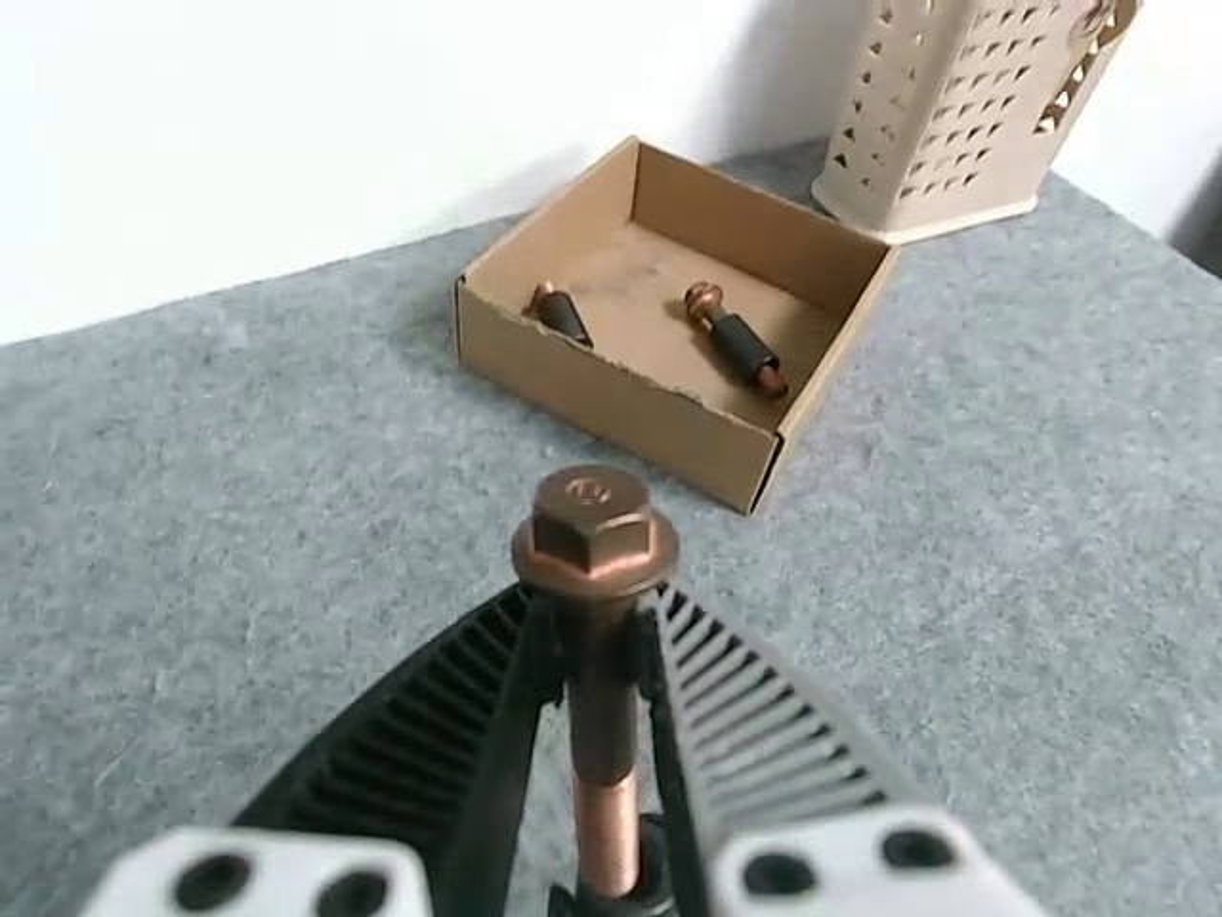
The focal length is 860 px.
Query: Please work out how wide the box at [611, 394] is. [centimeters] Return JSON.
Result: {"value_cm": 15.3}
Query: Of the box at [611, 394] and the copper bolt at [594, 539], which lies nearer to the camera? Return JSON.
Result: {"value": "copper bolt"}
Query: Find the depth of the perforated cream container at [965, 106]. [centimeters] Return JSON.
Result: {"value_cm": 45.3}
